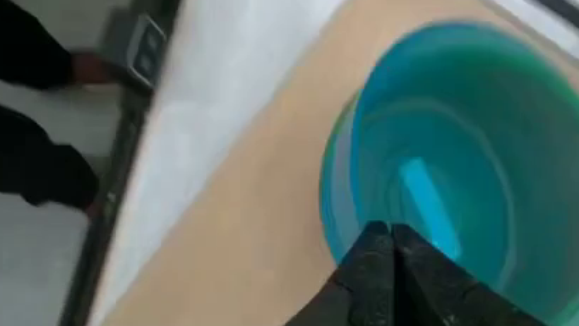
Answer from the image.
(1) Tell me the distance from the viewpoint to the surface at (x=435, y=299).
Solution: Its depth is about 6.5cm.
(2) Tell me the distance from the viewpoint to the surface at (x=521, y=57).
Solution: Its depth is about 15.5cm.
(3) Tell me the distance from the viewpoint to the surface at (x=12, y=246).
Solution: Its depth is about 128.6cm.
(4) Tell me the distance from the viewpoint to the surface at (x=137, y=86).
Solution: Its depth is about 35.9cm.
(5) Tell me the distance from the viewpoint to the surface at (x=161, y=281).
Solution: Its depth is about 21.9cm.
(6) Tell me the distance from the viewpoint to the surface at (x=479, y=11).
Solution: Its depth is about 23.5cm.
